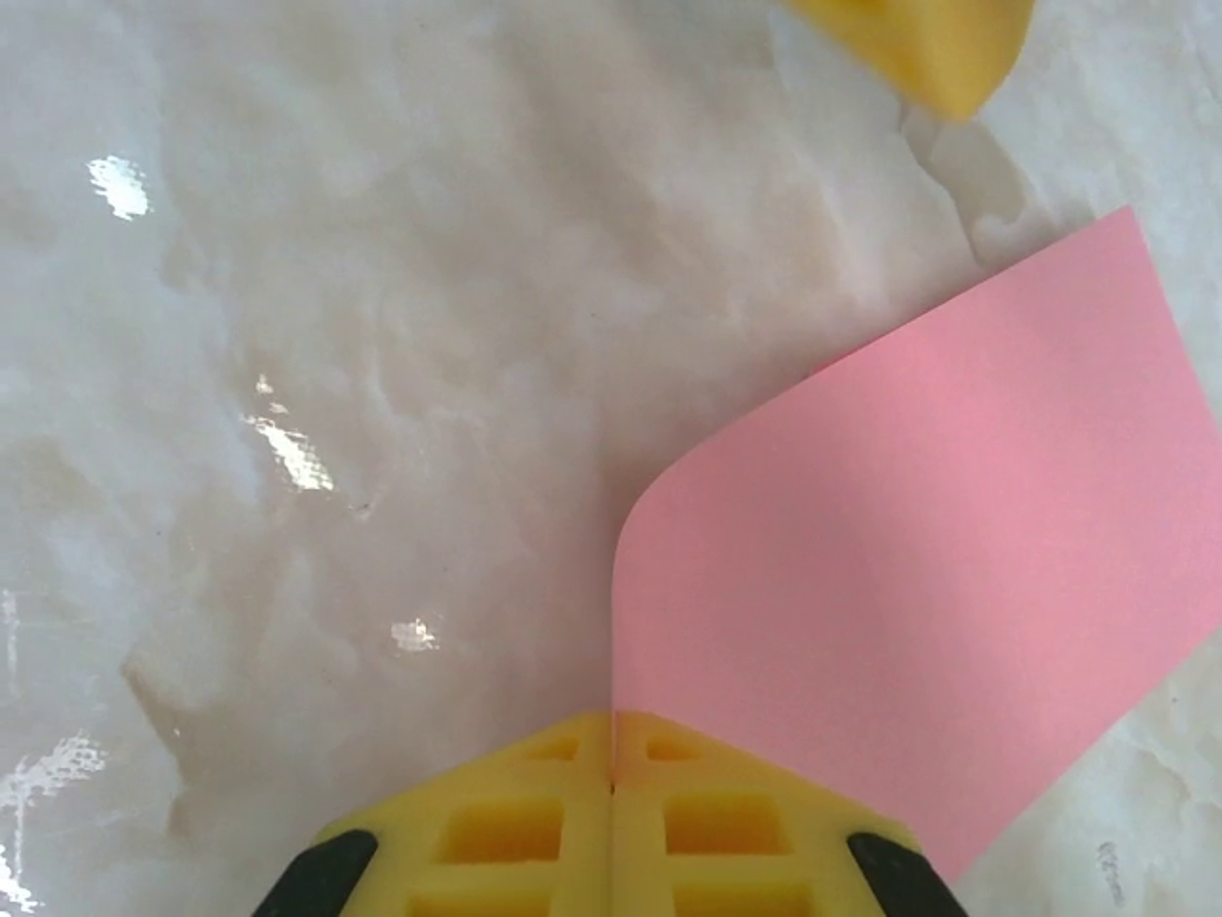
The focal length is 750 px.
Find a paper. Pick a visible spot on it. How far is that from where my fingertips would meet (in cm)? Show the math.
Where the fingertips would meet: pixel (616, 750), depth ≈ 9.3 cm
Paper: pixel (927, 572), depth ≈ 15.1 cm
Forward = object depth − fingertip depth = 15.1 − 9.3 = 5.8 cm
Right of the fingertips ≈ 6.3 cm
Down from the fingertips ≈ -1.4 cm
Total distance = √(forward² + right² + down²) = √(5.8² + 6.3² + (-1.4)²) = 8.7 cm
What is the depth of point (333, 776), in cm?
11.0
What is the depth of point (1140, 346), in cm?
18.3
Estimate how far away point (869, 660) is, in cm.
14.3
